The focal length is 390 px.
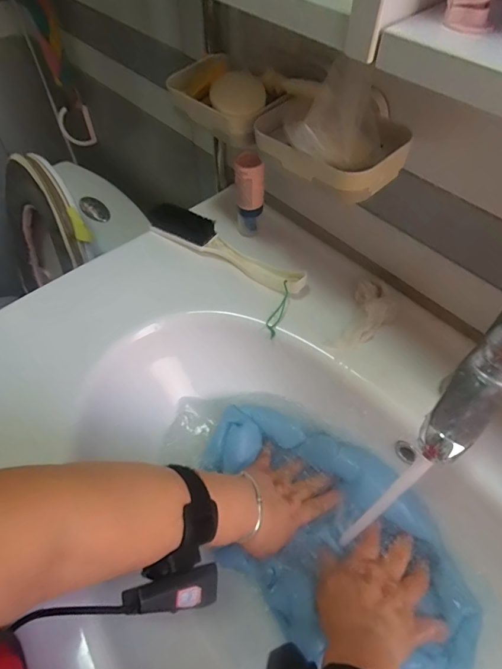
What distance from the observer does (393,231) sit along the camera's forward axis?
51.3cm

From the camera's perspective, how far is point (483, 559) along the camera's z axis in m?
0.41

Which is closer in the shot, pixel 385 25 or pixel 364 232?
pixel 385 25

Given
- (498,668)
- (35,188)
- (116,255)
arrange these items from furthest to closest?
(35,188)
(116,255)
(498,668)

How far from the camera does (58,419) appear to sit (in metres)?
0.46

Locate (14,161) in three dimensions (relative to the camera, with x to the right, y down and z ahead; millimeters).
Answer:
(-418, -306, 685)

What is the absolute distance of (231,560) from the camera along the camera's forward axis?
1.284 ft

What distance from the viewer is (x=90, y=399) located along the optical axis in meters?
0.47

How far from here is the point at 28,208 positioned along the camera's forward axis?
0.76 meters

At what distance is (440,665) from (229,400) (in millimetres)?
332

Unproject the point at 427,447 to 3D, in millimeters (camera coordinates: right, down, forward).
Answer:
(128, 82, 282)

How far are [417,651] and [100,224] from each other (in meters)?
0.82

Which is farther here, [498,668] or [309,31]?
[498,668]

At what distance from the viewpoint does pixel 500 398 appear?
31.2 centimetres

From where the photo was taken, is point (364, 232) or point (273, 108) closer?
point (273, 108)

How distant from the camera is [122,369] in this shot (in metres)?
0.47

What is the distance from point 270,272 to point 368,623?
368 mm

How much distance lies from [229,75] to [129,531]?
424 mm

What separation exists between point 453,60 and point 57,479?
12.72 inches

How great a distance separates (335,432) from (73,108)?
836 mm

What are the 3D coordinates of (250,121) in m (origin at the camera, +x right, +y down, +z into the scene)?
(0.000, -0.197, 0.358)

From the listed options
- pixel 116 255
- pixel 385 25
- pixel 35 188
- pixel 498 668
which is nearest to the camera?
pixel 385 25

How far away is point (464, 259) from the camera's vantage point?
400 millimetres
